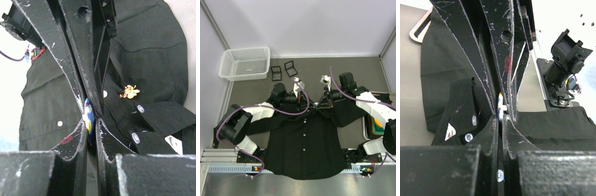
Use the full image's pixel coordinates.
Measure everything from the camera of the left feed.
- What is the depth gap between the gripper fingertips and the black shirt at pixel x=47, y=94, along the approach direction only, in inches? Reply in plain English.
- The fingertips would draw level with the black shirt at pixel x=47, y=94 after a forward move of 8.3 inches.
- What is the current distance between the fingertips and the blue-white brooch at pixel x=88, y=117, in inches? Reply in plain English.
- Distance from the claw tips to the blue-white brooch at pixel x=88, y=117 is estimated at 1.1 inches.
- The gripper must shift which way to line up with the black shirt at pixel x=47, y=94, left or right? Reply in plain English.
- To center on the black shirt at pixel x=47, y=94, the arm must translate left.
